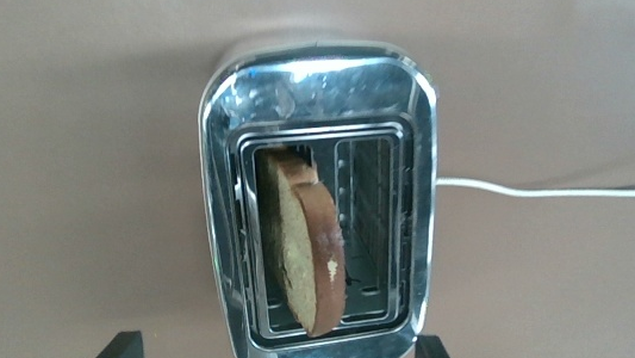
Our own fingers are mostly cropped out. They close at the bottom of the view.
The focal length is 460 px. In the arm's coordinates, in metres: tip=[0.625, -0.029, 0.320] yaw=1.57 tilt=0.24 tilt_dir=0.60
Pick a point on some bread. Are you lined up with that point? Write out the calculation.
Bread: pixel (303, 241)
Spot straight below the gripper: (263, 195)
Error right in the picture ≈ 0.020 m
Error up in the picture ≈ -0.012 m
Picture right, in the arm's axes = (cos(yaw), sin(yaw)) = (cos(1.57), sin(1.57)) = (0.001, 1.000)
Picture up, in the arm's axes = (-sin(yaw), cos(yaw)) = (-1.000, 0.001)
Move = error right × picture right + error up × picture up = 0.020 × (0.001, 1.000) + (-0.012) × (-1.000, 0.001) = (0.012, 0.020) m
Goal = tip + move = (0.625, -0.029) + (0.012, 0.020) = (0.637, -0.009) m
Length of the move = √(0.012² + 0.020²) = 0.023 m
Lined up (within 0.02 m)? 0.023 ≥ 0.02, so no
